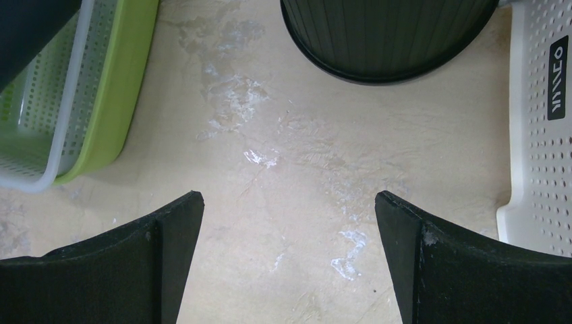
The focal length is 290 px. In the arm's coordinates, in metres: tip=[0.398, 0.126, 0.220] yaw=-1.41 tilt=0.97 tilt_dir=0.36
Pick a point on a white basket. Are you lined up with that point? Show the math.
White basket: at (535, 219)
Going straight down, the gripper lands at: (337, 187)
Gap right in the image ≈ 0.176 m
Gap up in the image ≈ -0.026 m
Image right, in the arm's axes = (cos(yaw), sin(yaw)) = (cos(-1.41), sin(-1.41)) = (0.160, -0.987)
Image up, in the arm's axes = (-sin(yaw), cos(yaw)) = (0.987, 0.160)
Move = gap right × image right + gap up × image up = 0.176 × (0.160, -0.987) + (-0.026) × (0.987, 0.160) = (0.002, -0.178) m
New position = tip + move = (0.398, 0.126) + (0.002, -0.178) = (0.400, -0.052) m
Distance to move = √(0.002² + (-0.178)²) = 0.178 m
Lined up (within 0.02 m)? 0.178 ≥ 0.02, so no
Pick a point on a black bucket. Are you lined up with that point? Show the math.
Black bucket: at (378, 42)
Going straight down, the gripper lands at: (337, 187)
Gap right in the image ≈ 0.048 m
Gap up in the image ≈ 0.127 m
Image right, in the arm's axes = (cos(yaw), sin(yaw)) = (cos(-1.41), sin(-1.41)) = (0.160, -0.987)
Image up, in the arm's axes = (-sin(yaw), cos(yaw)) = (0.987, 0.160)
Move = gap right × image right + gap up × image up = 0.048 × (0.160, -0.987) + 0.127 × (0.987, 0.160) = (0.133, -0.027) m
New position = tip + move = (0.398, 0.126) + (0.133, -0.027) = (0.531, 0.099) m
Distance to move = √(0.133² + (-0.027)²) = 0.136 m
Lined up (within 0.02 m)? 0.136 ≥ 0.02, so no
